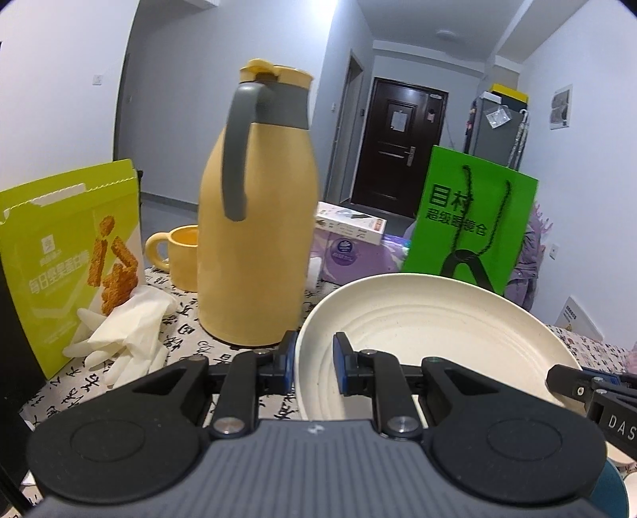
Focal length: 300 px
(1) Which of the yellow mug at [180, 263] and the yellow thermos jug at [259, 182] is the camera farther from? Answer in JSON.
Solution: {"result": "yellow mug"}
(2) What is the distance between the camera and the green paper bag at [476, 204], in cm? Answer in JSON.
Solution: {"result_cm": 37.8}
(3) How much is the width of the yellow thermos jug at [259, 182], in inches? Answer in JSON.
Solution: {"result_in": 4.9}
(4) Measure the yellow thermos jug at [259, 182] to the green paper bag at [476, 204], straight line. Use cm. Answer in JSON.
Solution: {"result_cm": 30.5}
